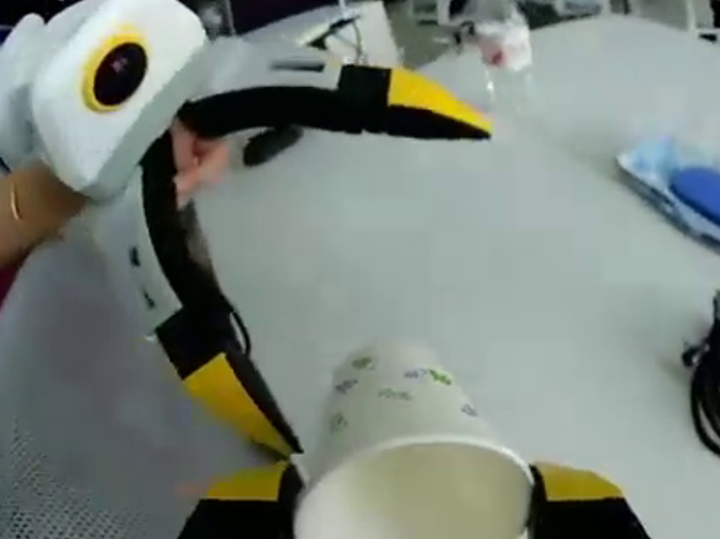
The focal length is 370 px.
Query: Estimate the distance from the camera to the surface at <446, 37>. Answer in m.
Result: I'd estimate 2.398 m.
Query: Depth of the surface at <289, 257> from the viewer? Answer in m.
Result: 0.361 m.
Query: The surface at <252, 428> is how far from the surface at <543, 202>? Answer in m.
Result: Approximately 0.289 m.
Query: Is the surface at <252, 428> less than 0.3 m away from where the picture was taken?
Result: Yes.
Query: Compare the depth of the surface at <160, 481> and the surface at <246, 486>. Which is farther?
Result: The surface at <160, 481> lies farther out.
